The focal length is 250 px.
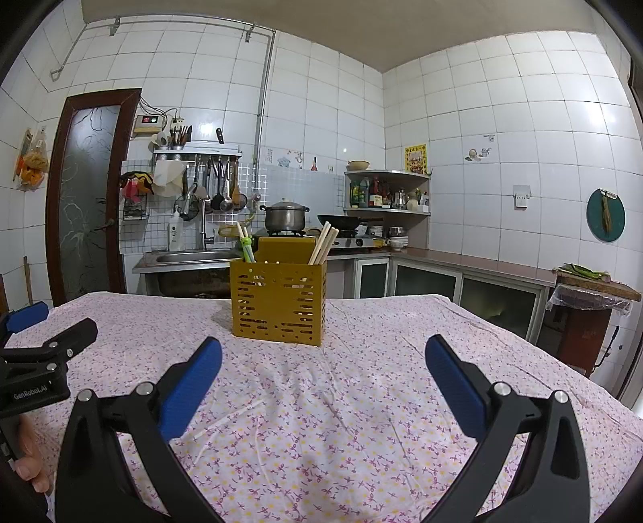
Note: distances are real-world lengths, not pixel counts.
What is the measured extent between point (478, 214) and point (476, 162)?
0.414 metres

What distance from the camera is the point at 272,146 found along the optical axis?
1650 mm

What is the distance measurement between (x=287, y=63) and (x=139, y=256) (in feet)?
6.130

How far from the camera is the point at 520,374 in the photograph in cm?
23.8

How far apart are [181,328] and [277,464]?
33.1 centimetres

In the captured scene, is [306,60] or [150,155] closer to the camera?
[150,155]

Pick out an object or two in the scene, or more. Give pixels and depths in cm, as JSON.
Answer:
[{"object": "yellow holder", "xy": [277, 305], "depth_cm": 38.2}]

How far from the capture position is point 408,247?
6.857 ft

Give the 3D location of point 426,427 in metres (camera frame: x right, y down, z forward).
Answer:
(0.105, 0.163, 0.193)

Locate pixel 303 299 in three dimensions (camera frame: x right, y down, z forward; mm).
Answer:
(-29, 53, 378)

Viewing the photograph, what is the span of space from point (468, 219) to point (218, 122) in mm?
1975

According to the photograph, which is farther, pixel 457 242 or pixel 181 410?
pixel 457 242

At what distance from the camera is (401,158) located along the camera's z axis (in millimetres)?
2144

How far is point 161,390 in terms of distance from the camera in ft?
0.203

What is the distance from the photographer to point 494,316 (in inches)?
43.61

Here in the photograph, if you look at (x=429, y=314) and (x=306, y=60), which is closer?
(x=429, y=314)

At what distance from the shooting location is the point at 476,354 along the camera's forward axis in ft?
1.048

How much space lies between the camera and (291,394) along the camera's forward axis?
25.6cm
